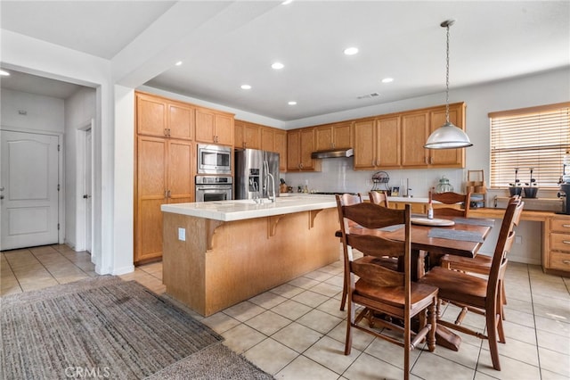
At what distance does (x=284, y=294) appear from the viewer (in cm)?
280

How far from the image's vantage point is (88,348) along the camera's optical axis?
74.1 inches

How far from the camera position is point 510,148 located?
409cm

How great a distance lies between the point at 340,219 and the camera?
5.59ft

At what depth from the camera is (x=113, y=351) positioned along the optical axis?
185cm

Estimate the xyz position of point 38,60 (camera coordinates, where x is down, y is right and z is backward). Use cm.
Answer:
(-139, -264, -291)

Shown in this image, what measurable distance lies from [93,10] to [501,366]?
418cm

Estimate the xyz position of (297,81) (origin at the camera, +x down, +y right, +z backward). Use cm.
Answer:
(-163, 18, -409)

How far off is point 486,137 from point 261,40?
3719mm

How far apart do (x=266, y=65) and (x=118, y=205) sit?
259cm

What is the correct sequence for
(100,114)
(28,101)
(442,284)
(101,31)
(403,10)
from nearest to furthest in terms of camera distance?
1. (442,284)
2. (403,10)
3. (101,31)
4. (100,114)
5. (28,101)

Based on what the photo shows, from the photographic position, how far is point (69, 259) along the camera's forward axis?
4.13 meters

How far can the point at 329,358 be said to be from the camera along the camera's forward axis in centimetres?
179

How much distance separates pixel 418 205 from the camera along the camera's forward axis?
14.3 ft

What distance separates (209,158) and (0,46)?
2.57 meters

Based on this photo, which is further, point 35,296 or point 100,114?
point 100,114

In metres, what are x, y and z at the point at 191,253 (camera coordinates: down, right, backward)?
(0.57, -0.85, -2.45)

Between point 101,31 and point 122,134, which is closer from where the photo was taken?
point 101,31

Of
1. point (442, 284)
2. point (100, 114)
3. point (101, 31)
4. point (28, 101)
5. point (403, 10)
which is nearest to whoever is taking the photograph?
point (442, 284)

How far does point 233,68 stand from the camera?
3594 millimetres

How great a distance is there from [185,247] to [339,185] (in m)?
4.12

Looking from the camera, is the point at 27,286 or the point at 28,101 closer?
the point at 27,286

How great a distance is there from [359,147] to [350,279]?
3.90 metres
